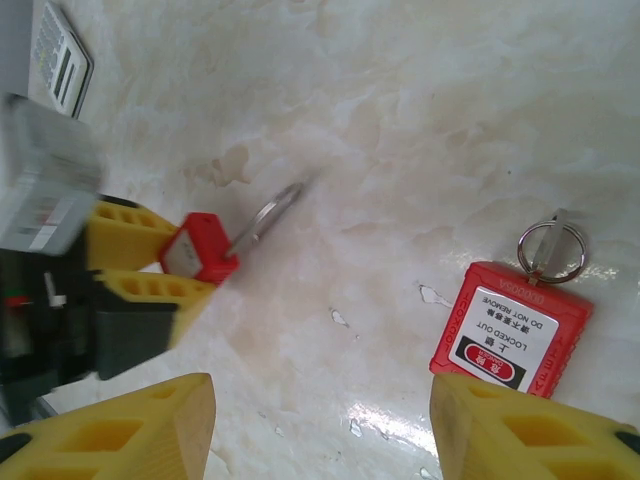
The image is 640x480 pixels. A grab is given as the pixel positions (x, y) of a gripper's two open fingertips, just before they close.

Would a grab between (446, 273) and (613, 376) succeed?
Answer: Yes

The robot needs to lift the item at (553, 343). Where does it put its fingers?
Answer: [[450, 266], [627, 344]]

